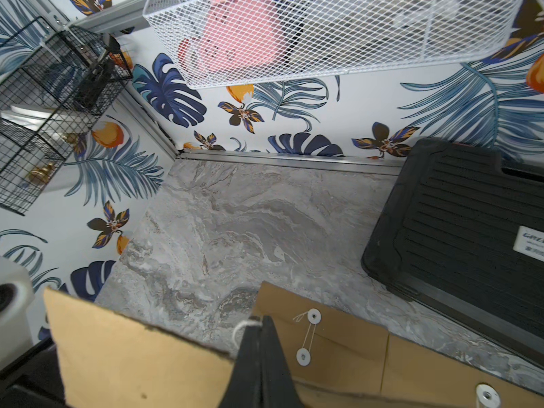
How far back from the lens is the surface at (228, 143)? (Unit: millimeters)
That's 727 mm.
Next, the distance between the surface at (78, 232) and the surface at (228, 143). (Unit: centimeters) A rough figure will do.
Around 48 cm.
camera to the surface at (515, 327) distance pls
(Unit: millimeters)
302 mm, roughly.
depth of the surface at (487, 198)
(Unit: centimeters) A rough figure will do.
Looks like 38 cm.
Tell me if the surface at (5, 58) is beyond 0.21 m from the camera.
Yes
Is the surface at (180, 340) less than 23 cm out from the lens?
Yes
